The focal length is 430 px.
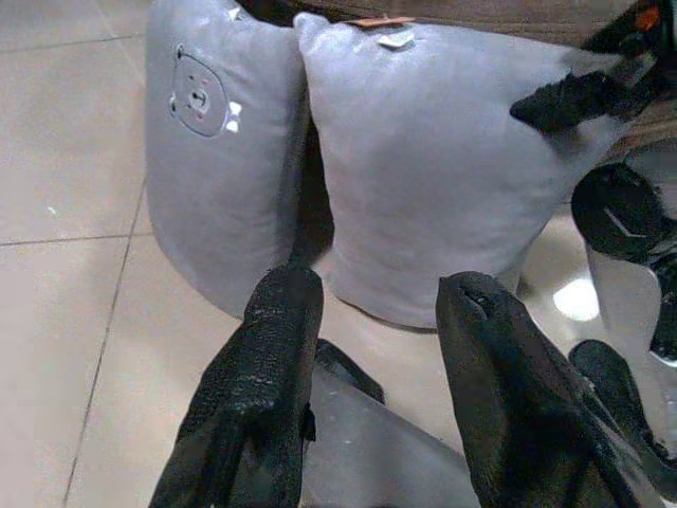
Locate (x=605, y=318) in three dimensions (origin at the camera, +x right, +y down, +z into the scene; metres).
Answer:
(0.282, 0.069, 0.466)

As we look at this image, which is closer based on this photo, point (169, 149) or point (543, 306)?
point (169, 149)

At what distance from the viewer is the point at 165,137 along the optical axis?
1.516ft

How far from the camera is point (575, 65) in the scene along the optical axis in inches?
11.21

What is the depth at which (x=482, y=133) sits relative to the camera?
0.32 metres

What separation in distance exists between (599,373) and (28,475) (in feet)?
2.48

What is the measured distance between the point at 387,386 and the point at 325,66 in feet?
1.36

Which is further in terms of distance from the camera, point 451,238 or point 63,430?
point 63,430

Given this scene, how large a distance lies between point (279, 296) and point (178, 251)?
0.54m

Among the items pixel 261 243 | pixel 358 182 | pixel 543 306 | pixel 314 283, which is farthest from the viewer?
pixel 543 306

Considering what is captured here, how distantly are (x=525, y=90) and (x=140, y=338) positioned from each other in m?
0.60

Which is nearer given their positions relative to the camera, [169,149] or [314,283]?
[314,283]

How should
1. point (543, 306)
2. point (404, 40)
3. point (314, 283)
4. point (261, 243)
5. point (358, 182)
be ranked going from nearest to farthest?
point (314, 283) < point (404, 40) < point (358, 182) < point (261, 243) < point (543, 306)

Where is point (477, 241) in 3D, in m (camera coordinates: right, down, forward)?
(0.124, -0.012, 0.406)

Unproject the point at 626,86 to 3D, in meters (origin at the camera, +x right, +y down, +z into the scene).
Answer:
(0.180, -0.108, 0.275)

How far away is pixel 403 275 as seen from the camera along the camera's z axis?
1.609 feet

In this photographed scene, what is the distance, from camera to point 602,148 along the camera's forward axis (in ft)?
1.06

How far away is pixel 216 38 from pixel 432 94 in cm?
21.2

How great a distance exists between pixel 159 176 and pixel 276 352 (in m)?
0.50

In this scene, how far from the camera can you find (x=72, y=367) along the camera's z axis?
632 mm

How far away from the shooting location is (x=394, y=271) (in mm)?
489

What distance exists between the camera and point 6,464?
579 millimetres

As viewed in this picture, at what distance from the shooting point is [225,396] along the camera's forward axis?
0.06 m
